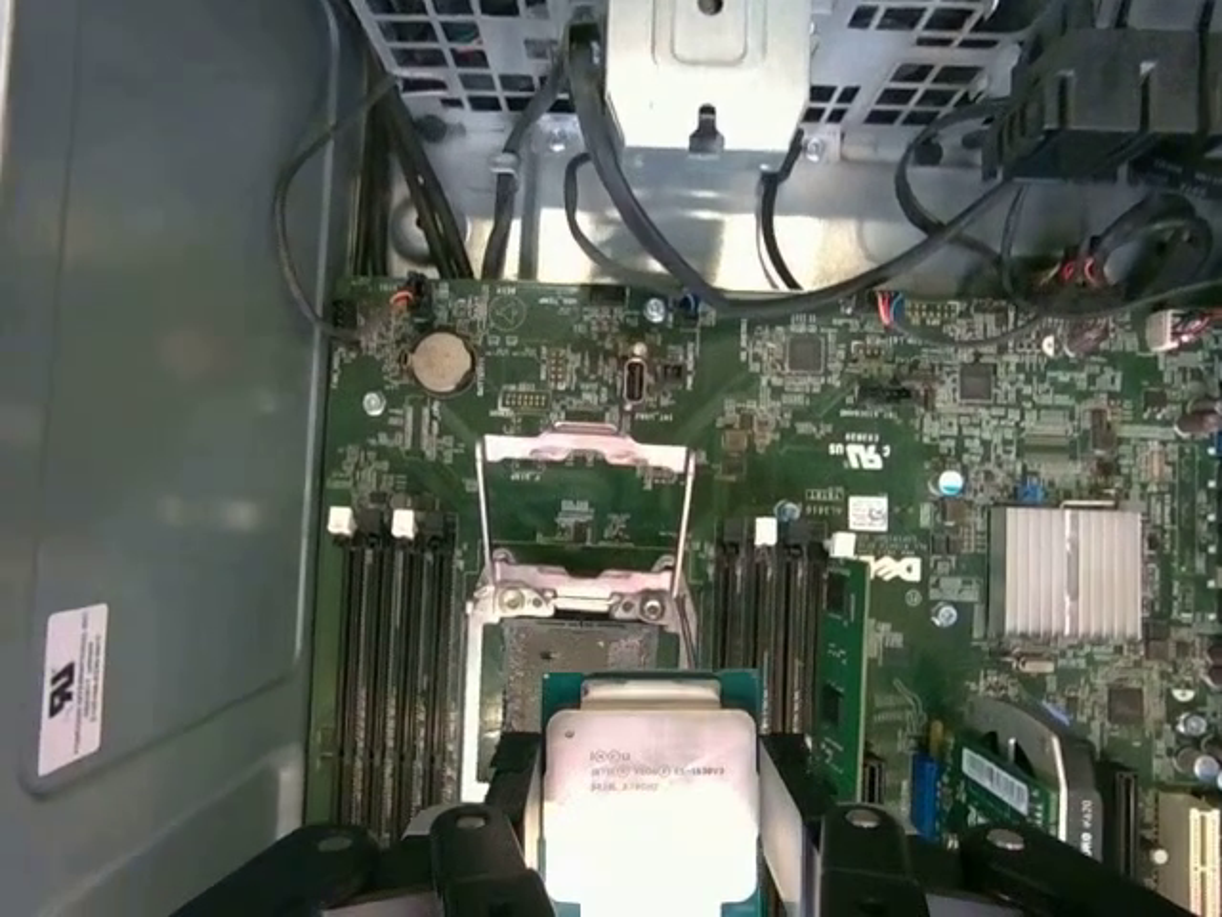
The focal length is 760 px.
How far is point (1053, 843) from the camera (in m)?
0.10
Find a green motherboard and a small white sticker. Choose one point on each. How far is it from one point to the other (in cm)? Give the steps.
Green motherboard: at (881, 469), depth ~ 25.4 cm
Small white sticker: at (73, 663), depth ~ 14.5 cm
Gap across the image ~ 19.9 cm
Depth gap = 25.4 - 14.5 = 10.9 cm
Straight-line distance = sqrt(gap across the image**2 + depth gap**2) = sqrt(19.9**2 + 10.9**2) = 22.7 cm
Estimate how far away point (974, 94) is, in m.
0.24
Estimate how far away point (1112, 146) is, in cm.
18.9
